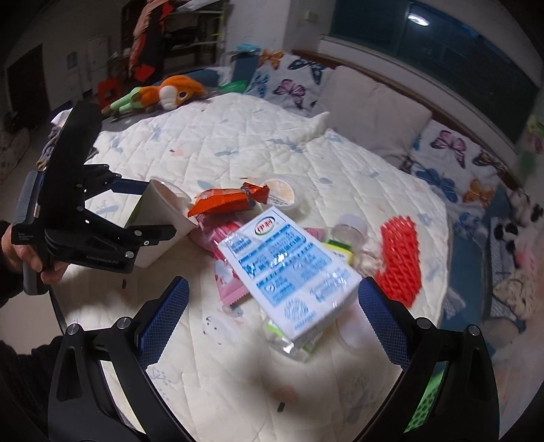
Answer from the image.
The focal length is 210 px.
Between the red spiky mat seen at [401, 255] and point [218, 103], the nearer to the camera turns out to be the red spiky mat seen at [401, 255].
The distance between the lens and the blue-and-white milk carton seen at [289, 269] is 5.7 inches.
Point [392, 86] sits 35.9 inches from the camera.
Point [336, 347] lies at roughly 7.5 inches from the camera.
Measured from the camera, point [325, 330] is 8.0 inches away.
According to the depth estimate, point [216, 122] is 18.3 inches from the camera.
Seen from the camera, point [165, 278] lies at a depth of 8.5 inches.
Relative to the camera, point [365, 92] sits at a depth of 33.9 inches.
